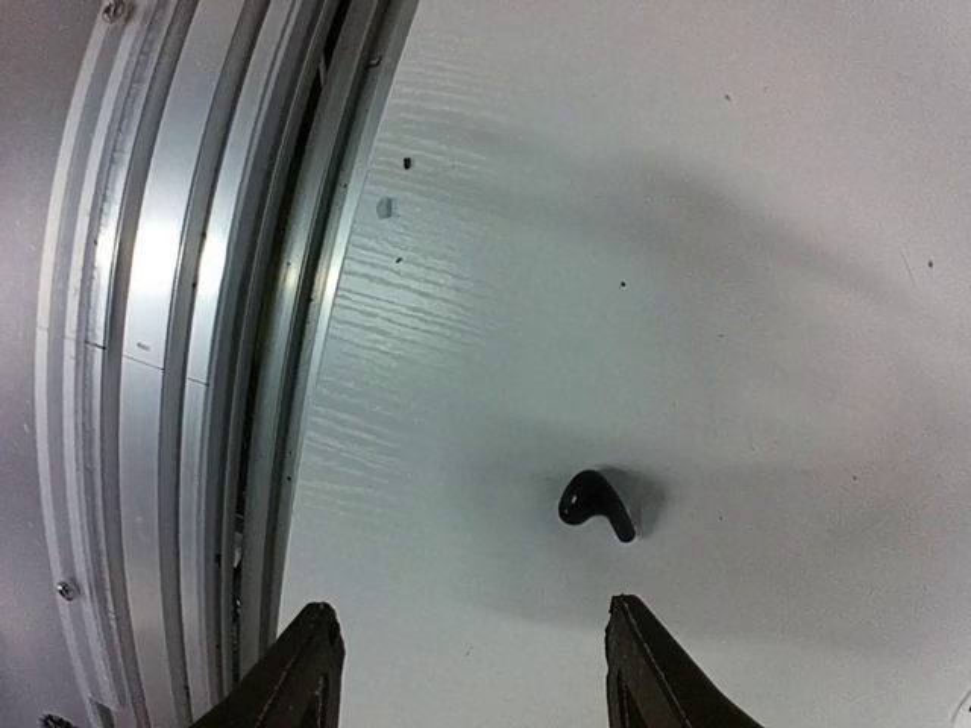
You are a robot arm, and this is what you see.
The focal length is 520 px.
Operator: Quick one: lateral offset from the jaws to the black earbud (cm)? Roughly is fine.
Robot: 4 cm to the right
Operator: Forward distance along the gripper's pointing direction, fingertips to the black earbud (cm)? Roughly is fine.
Robot: approx. 6 cm
